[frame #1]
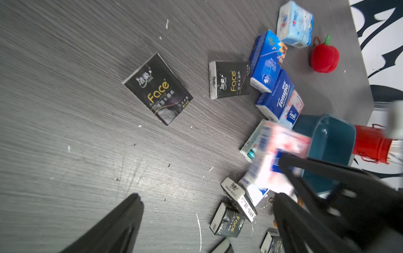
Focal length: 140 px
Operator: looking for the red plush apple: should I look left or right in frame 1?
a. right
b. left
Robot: a
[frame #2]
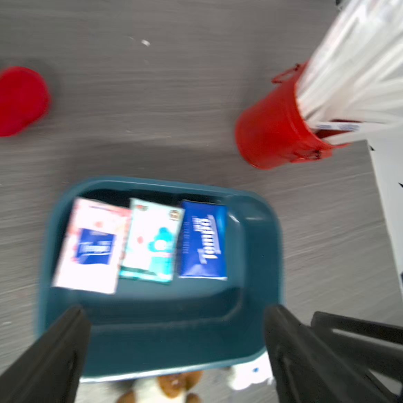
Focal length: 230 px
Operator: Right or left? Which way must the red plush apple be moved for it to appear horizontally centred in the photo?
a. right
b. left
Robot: a
